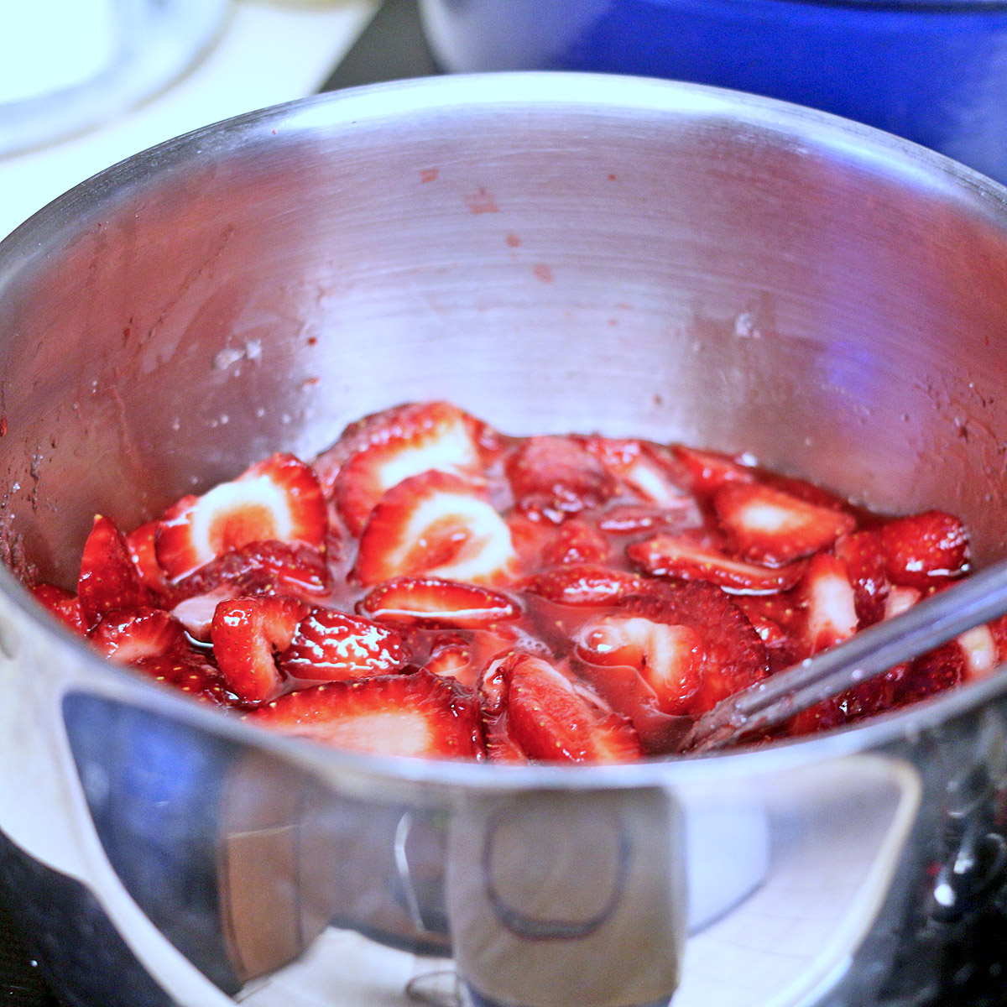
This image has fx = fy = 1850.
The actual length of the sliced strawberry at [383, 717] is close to 3.9 cm.
